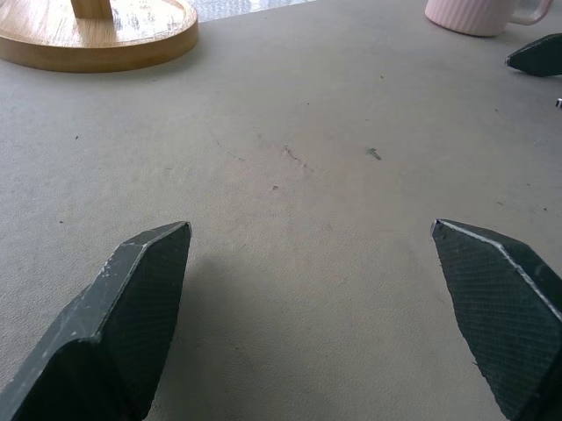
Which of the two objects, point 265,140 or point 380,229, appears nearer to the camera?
point 380,229

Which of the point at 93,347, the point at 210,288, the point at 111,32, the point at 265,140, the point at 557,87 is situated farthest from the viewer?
the point at 557,87

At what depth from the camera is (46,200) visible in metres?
0.122

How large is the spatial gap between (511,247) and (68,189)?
0.140m

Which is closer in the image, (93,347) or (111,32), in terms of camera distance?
(93,347)

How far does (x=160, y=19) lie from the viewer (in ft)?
0.743

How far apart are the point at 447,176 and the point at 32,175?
0.573ft

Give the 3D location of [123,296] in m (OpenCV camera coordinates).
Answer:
(-0.029, 0.015, 0.062)

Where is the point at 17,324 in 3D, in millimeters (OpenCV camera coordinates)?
(-70, 30, 90)

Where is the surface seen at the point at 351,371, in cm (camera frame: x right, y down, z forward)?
(1.9, 4.3, 9.2)

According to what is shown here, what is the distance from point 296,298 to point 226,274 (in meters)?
0.023

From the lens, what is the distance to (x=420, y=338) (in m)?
0.100

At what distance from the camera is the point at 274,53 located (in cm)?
23.8

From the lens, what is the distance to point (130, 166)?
0.462 feet

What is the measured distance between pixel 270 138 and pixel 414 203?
0.234 feet

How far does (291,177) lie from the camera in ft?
0.480

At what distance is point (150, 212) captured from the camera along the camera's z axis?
0.406 ft

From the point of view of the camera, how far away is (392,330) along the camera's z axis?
0.101 m

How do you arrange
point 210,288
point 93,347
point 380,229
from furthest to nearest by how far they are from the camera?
point 380,229 > point 210,288 > point 93,347

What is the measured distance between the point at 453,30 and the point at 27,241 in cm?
36.5

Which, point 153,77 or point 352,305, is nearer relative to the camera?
point 352,305

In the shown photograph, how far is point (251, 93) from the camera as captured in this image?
196mm

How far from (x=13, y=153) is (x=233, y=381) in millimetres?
129
